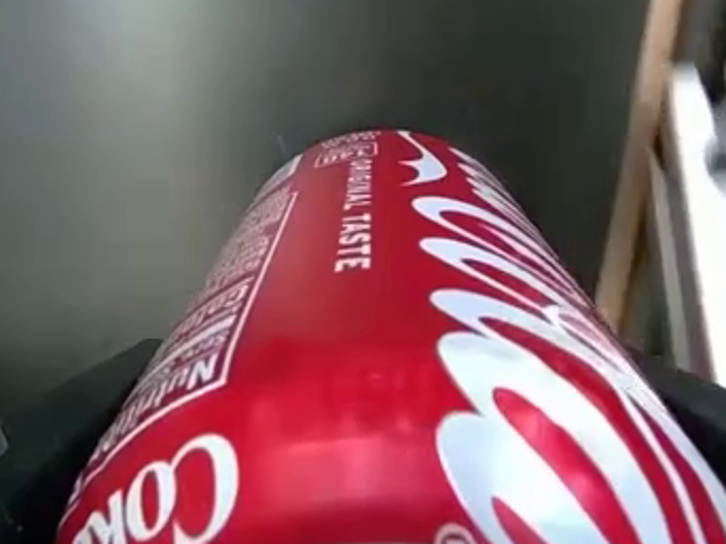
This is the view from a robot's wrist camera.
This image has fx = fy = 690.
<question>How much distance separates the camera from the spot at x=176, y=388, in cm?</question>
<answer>About 6.6 centimeters from the camera.</answer>
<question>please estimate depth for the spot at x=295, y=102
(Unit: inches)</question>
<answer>Somewhere near 5.9 inches.</answer>
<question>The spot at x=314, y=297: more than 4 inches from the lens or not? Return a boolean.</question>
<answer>false</answer>
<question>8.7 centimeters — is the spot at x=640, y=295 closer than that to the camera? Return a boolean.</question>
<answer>false</answer>
